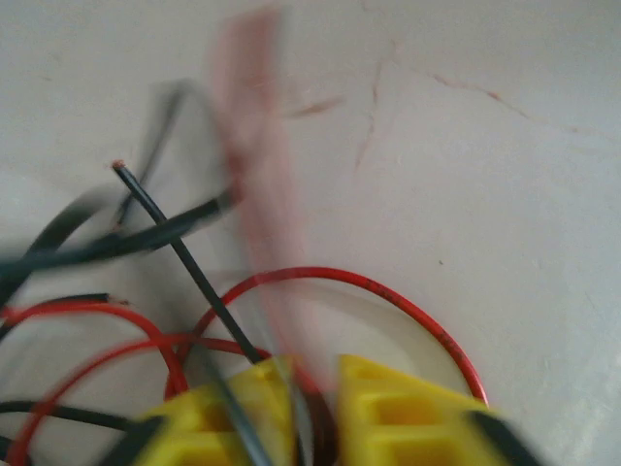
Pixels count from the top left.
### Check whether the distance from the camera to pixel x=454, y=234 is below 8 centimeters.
no

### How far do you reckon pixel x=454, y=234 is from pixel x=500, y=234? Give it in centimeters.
1.2 centimeters

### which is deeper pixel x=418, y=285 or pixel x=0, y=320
pixel x=0, y=320

